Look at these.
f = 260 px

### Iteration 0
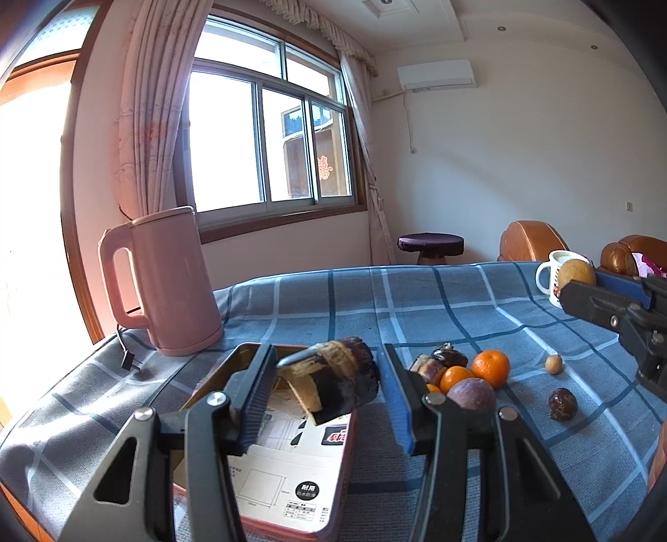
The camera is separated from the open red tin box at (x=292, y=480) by 16.2 centimeters.

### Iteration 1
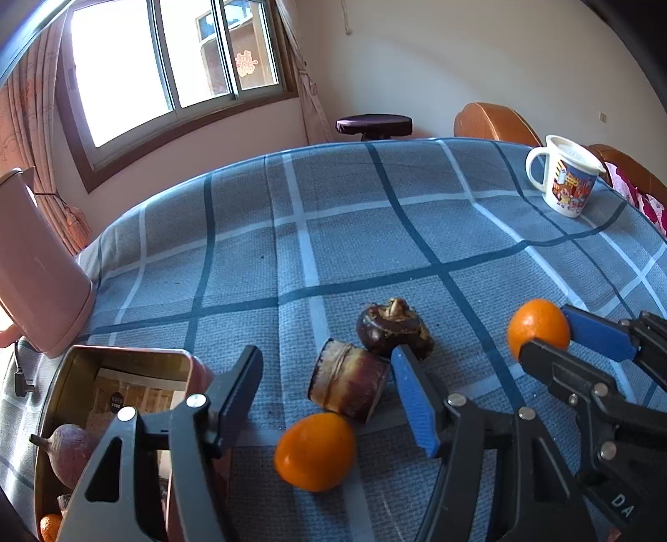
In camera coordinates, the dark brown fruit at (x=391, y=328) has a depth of 12.7 centimeters.

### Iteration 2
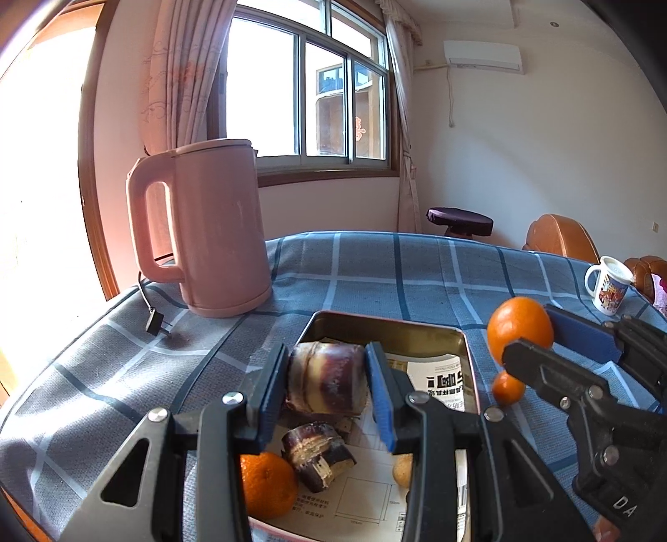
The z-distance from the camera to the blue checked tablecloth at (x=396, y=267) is 40.8 centimeters.
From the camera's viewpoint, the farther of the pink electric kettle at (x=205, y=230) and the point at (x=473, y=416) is the pink electric kettle at (x=205, y=230).
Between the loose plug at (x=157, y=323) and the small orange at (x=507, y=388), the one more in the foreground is the small orange.
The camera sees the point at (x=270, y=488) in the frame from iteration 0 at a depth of 15.2 centimeters.
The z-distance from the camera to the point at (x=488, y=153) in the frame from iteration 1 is 27.6 centimeters.
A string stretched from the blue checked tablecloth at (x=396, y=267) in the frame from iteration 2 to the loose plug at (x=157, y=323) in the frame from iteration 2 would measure 36.3 centimeters.
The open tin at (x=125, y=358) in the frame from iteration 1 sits 12.9 centimeters from the camera.
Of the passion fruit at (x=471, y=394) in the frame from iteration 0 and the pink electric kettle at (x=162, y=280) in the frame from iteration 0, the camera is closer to the passion fruit.
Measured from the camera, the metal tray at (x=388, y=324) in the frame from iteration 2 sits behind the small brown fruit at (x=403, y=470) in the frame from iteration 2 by 11.4 centimeters.
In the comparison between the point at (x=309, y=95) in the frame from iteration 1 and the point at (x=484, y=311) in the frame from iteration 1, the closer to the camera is the point at (x=484, y=311) in the frame from iteration 1.
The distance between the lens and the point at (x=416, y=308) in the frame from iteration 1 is 17.2 centimeters.
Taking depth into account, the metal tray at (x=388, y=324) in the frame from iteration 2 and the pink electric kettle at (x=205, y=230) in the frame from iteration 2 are 23.7 centimeters apart.
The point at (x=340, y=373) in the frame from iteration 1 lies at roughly 11.2 centimeters from the camera.
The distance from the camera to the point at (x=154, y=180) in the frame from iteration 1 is 89.3 centimeters.
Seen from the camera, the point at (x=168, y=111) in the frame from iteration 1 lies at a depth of 88.1 centimeters.
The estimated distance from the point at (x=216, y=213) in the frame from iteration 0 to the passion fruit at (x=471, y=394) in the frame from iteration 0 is 133.0 centimeters.
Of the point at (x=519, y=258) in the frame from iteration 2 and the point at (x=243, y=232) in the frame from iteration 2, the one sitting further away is the point at (x=519, y=258) in the frame from iteration 2.
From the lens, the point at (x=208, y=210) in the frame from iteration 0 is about 116.7 centimeters away.
